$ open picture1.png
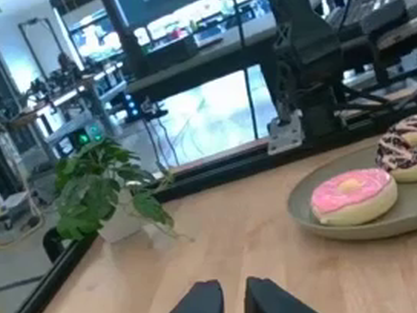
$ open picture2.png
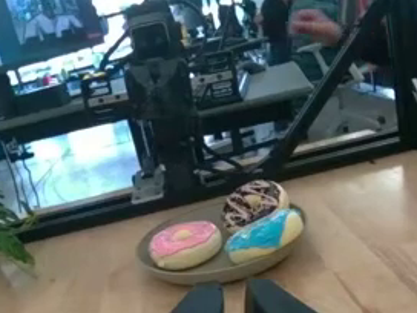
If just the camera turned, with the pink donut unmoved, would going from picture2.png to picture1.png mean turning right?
No.
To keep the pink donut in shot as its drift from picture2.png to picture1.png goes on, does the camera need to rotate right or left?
Right.
